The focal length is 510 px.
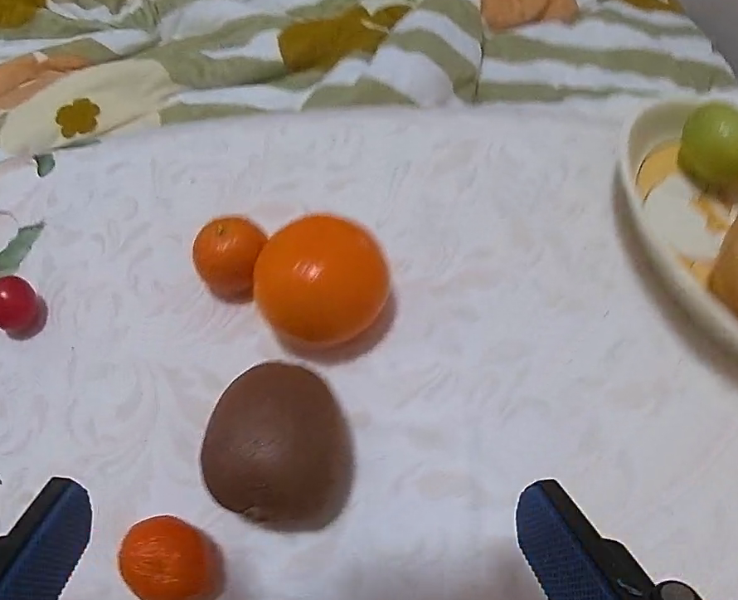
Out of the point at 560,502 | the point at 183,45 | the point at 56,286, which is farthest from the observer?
the point at 183,45

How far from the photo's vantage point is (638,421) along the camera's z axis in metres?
0.20

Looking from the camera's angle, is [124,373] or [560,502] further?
[124,373]

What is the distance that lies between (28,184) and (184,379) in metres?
0.22

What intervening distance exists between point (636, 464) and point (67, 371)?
0.27 metres

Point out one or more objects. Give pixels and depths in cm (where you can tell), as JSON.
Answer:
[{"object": "bowl", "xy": [643, 207]}, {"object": "kiwi", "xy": [275, 456], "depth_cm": 16.2}, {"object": "desk", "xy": [506, 407], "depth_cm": 20.7}]

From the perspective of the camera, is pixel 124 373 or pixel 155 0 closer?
pixel 124 373

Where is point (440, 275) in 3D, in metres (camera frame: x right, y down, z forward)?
(0.034, -0.012, 0.243)

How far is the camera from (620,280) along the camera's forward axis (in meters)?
0.24

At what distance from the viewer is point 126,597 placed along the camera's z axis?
165 millimetres

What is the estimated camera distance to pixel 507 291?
23.7 cm

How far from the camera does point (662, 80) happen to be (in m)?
0.63

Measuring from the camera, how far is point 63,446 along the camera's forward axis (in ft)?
0.66

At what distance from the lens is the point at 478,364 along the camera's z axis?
21.7 centimetres

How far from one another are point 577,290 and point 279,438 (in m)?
0.16

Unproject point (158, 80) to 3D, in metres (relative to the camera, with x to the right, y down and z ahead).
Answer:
(-0.282, -0.313, 0.622)

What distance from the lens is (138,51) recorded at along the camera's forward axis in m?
0.73

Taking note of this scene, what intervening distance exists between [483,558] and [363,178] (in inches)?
7.93
